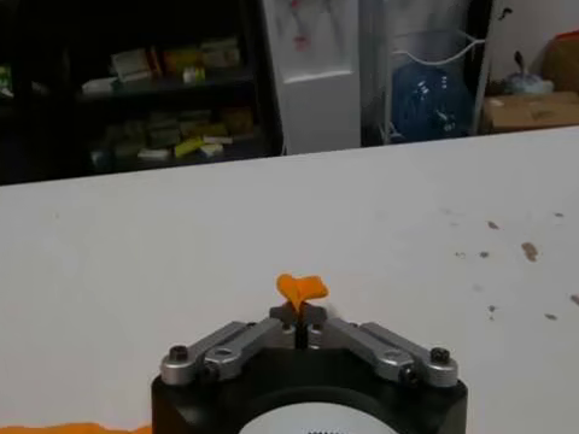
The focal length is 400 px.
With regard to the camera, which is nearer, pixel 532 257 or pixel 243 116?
pixel 532 257

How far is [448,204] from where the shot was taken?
1.031 feet

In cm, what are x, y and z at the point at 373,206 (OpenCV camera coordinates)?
(6.8, -0.8, 32.4)

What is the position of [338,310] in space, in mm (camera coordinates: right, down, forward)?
(31, 60, 253)

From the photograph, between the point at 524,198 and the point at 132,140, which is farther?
the point at 132,140

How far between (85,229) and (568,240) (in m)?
0.384

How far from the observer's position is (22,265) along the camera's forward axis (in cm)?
32.7

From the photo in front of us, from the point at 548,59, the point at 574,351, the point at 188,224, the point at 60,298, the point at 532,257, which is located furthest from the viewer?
the point at 548,59

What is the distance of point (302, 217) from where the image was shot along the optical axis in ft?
1.066

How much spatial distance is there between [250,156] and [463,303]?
1.482 meters

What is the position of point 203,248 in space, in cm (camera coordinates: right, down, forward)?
(-6.9, 2.5, 31.3)

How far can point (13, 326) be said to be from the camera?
0.277 m

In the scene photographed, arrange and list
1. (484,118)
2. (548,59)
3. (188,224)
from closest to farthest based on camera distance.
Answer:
(188,224) < (484,118) < (548,59)

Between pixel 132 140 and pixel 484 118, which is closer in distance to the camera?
pixel 484 118

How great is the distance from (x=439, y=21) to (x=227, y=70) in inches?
34.78

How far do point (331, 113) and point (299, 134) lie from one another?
5.52 inches

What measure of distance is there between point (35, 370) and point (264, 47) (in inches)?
54.66

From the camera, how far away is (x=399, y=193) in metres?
0.333

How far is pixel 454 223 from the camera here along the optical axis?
0.976ft

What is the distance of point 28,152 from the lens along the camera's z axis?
3.494 feet

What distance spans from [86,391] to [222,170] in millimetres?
229

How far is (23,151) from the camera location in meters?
1.058

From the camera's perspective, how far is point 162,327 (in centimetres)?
26.1
